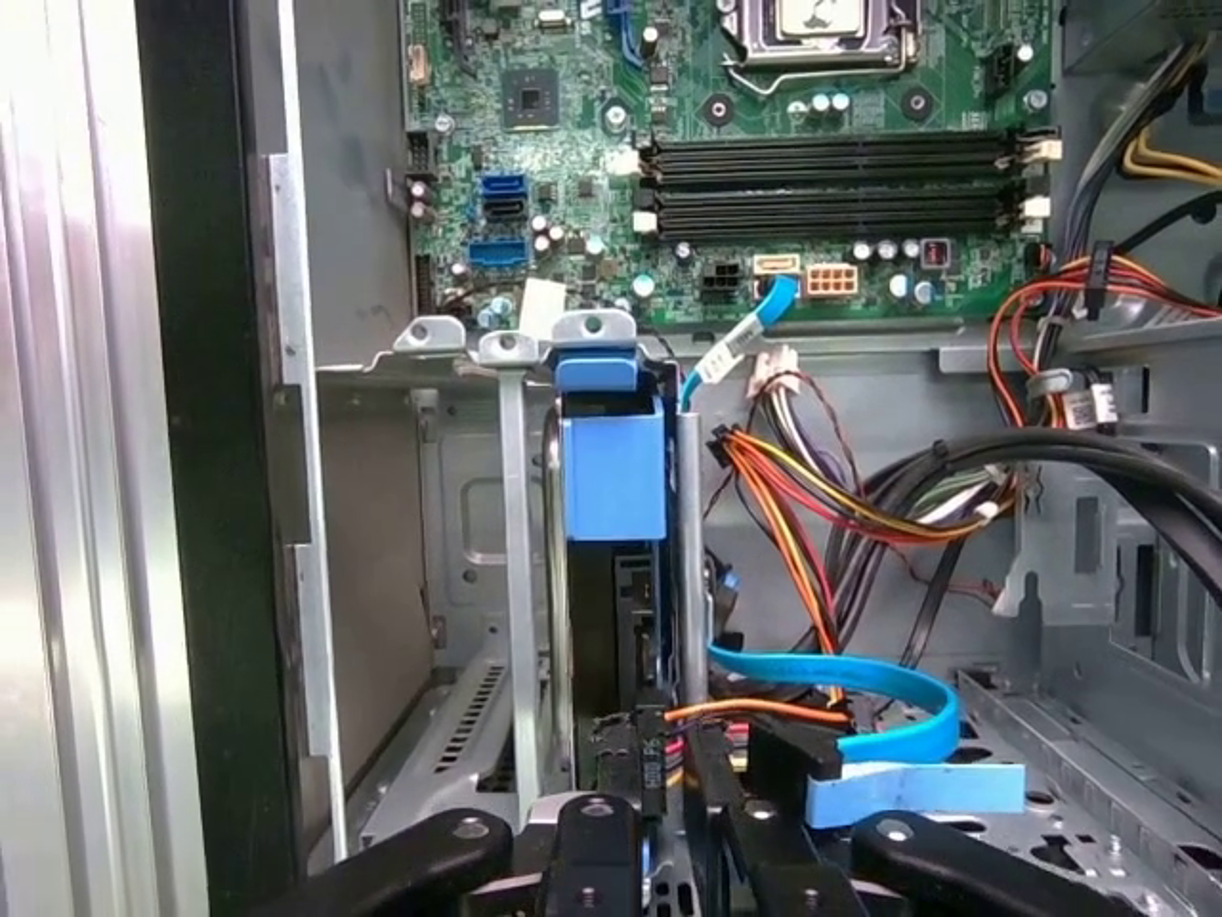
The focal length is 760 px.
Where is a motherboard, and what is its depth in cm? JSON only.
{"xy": [659, 157], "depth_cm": 28.5}
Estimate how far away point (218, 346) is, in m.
0.14
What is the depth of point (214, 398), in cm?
14.5
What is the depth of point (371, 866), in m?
0.10
